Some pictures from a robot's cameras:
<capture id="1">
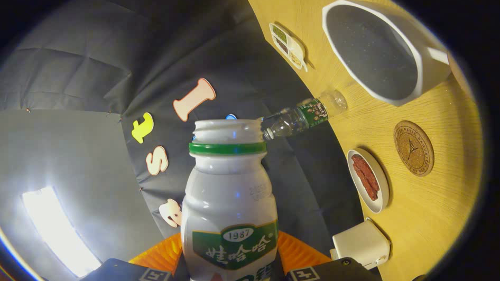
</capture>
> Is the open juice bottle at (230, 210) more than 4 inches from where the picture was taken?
No
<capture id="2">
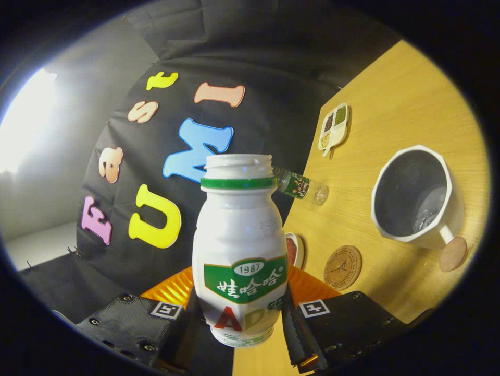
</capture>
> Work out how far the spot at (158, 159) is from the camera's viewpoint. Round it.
Roughly 30 inches
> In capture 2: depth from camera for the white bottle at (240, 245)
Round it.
Roughly 3 inches
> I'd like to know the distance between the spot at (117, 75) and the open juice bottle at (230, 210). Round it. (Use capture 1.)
Roughly 41 inches
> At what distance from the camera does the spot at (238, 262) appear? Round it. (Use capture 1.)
Roughly 3 inches
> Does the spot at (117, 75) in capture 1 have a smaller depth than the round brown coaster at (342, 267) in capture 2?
No
